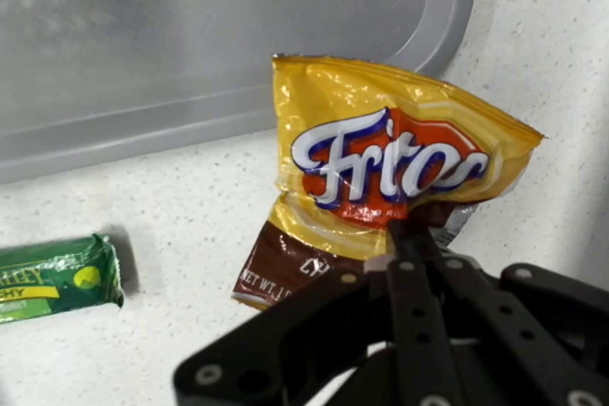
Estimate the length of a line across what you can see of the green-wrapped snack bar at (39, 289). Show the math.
Real span ≈ 4.2 cm
Endpoints: (32, 244), (43, 315)
Apparent span = √((43 - 32)² + (315 - 244)²) = 72 px
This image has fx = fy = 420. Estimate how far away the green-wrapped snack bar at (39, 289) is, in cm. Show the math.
Depth = focal length × real span / apparent span = 420 × 4.2 / 72 = 24.5 cm
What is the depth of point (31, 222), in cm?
24.0
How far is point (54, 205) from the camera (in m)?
0.238
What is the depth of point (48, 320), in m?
0.271
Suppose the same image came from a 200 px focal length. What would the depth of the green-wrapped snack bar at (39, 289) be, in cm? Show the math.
Depth = focal length × real span / apparent span = 200 × 4.2 / 72 = 11.7 cm
